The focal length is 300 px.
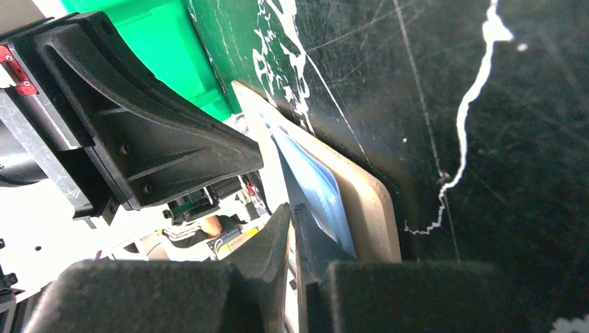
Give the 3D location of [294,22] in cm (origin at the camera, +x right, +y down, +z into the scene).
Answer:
(0.0, -3.9, 7.9)

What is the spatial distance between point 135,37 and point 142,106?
0.125m

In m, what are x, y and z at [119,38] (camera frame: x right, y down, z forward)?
(-0.097, -0.072, 0.164)

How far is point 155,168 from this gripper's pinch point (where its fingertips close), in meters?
0.082

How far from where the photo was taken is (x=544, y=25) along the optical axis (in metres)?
0.029

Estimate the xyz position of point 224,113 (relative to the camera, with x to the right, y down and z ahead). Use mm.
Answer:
(-71, -57, 306)

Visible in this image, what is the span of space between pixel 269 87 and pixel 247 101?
0.051 m

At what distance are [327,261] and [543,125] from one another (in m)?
0.056

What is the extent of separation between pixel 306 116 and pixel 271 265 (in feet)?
0.180

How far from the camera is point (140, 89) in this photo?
163 mm

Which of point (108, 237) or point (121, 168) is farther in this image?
point (108, 237)

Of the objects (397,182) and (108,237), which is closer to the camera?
(397,182)

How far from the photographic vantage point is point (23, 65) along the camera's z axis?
4.66 inches

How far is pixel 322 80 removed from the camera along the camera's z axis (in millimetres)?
81

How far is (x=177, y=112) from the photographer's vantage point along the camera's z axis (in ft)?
0.546

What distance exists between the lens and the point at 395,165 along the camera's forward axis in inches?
2.67

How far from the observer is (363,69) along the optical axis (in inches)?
2.40

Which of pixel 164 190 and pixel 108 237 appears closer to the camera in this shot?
pixel 164 190

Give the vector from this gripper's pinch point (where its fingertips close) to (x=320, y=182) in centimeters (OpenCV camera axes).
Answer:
(1.1, -1.5, -4.2)

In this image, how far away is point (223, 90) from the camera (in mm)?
286

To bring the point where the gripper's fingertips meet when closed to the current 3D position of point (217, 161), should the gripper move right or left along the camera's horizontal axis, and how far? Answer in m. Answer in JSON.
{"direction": "left", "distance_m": 0.046}

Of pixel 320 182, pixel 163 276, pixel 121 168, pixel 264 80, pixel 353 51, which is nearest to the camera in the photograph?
pixel 163 276

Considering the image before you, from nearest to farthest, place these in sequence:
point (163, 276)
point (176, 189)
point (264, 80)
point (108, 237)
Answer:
point (163, 276)
point (264, 80)
point (176, 189)
point (108, 237)

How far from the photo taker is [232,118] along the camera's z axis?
1.043ft

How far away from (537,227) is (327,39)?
53mm

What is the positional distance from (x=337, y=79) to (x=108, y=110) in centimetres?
12.6

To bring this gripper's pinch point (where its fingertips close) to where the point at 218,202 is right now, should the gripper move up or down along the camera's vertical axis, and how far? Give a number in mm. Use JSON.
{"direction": "down", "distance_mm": 36}
